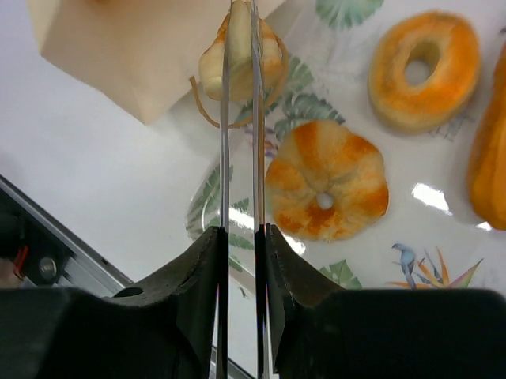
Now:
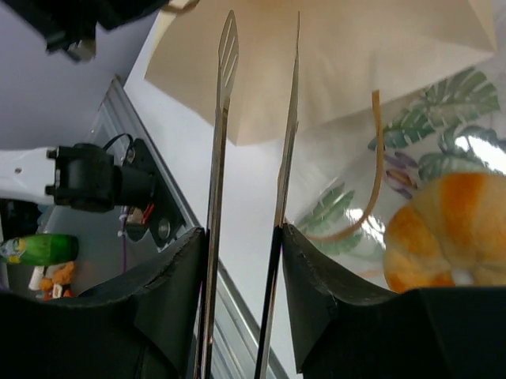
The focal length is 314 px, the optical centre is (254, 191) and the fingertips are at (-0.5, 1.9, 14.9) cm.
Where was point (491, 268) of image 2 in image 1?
[338, 182]
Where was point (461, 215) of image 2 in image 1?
[310, 148]
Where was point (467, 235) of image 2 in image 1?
[318, 161]
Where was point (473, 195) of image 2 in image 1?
[314, 134]
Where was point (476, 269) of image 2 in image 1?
[330, 187]
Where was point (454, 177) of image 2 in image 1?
[299, 126]
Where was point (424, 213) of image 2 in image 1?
[288, 157]
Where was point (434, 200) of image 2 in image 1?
[291, 145]
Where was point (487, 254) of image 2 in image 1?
[332, 171]
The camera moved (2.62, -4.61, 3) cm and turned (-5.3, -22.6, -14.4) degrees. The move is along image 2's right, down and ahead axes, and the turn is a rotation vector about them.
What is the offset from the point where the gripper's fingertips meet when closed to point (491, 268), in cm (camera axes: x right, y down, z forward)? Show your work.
Same point in image 1: (338, 182)
Lens distortion: small
With the camera's turn undone = (338, 182) rotated by (5.3, 22.6, 14.4) degrees = (499, 192)
Parallax in y = 192 - 268 = -76 px
Pixels from centre = 192 - 191 = 1 px
Depth = (focal length × move down - pixels from centre × move ahead) / parallax = (314 × (-4.61) - 1 × 3) / (-76) = (-1447.54 - 3) / (-76) = -1450.54 / (-76) = 19.1 cm
Right of the camera ≈ 14.7 cm
Down from the camera ≈ 4.8 cm
Offset = (right, down, depth) - fingertips = (14.7, 4.8, 19.1) - (-0.5, 1.9, 14.9) = (15.2, 2.9, 4.2) cm
Between the fingers? no
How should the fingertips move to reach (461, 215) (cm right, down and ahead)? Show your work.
Same point in image 1: (310, 148)
Lens distortion: small
With the camera's turn undone = (310, 148) rotated by (5.3, 22.6, 14.4) degrees = (472, 144)
Parallax in y = 144 - 215 = -71 px
Pixels from centre = 144 - 191 = -47 px
Depth = (focal length × move down - pixels from centre × move ahead) / parallax = (314 × (-4.61) - (-47) × 3) / (-71) = (-1447.54 - (-141)) / (-71) = -1306.54 / (-71) = 18.4 cm
Right of the camera ≈ 12.3 cm
Down from the camera ≈ 1.4 cm
Offset = (right, down, depth) - fingertips = (12.3, 1.4, 18.4) - (-0.5, 1.9, 14.9) = (12.8, -0.5, 3.5) cm
Between the fingers? no
